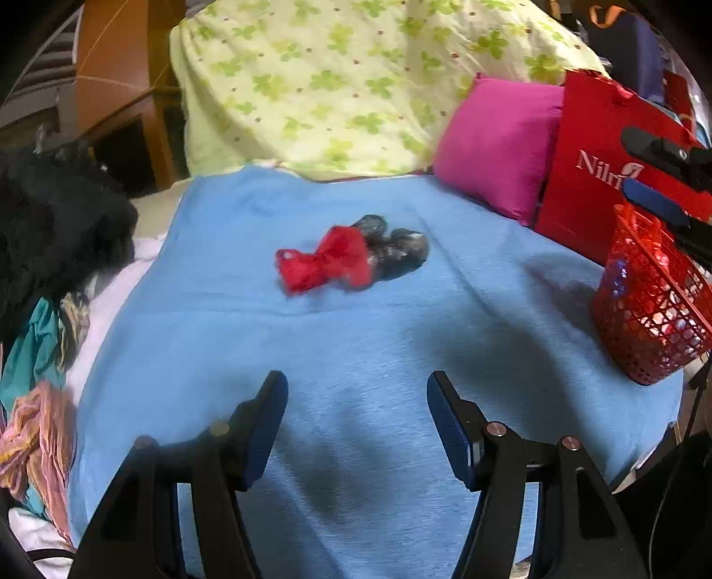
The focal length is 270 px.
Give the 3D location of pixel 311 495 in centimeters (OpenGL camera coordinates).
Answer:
(-3.1, -13.2, -15.6)

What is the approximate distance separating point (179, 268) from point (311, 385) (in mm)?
340

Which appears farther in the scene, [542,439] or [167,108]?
[167,108]

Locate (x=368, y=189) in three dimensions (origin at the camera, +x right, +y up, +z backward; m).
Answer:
(0.031, 0.278, -0.611)

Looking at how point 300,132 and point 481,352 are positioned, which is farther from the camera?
point 300,132

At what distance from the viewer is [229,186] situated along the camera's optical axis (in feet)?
1.793

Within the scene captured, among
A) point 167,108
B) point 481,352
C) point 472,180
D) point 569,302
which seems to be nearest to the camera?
point 481,352

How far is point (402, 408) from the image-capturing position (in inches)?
8.19

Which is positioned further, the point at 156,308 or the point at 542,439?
the point at 156,308

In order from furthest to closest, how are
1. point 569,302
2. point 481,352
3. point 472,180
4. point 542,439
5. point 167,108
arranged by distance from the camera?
point 167,108
point 472,180
point 569,302
point 481,352
point 542,439

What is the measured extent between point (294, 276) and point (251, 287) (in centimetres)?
7.4

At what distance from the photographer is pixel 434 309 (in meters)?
0.286

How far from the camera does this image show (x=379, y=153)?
30.39 inches

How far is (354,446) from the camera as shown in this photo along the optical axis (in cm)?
18.6

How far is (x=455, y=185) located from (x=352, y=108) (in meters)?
0.490

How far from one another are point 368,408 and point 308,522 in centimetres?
10.3

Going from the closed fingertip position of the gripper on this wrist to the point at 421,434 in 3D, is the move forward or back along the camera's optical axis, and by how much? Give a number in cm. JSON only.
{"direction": "forward", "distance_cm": 5.8}

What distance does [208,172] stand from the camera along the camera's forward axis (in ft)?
2.739

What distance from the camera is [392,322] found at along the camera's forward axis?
0.279m

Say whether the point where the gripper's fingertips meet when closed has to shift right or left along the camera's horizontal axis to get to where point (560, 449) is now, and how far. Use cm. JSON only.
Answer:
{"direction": "right", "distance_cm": 6.4}

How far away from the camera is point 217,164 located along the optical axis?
2.703 ft

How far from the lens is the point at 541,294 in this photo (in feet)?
0.967

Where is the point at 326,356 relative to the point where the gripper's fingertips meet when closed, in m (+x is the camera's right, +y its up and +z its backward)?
(-0.027, -0.013, -0.125)

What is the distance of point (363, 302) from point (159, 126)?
0.917 metres

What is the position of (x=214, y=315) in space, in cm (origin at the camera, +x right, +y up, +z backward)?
(-17.2, -1.1, -30.4)

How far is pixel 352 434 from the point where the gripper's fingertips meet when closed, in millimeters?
90

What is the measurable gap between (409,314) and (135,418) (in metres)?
0.315
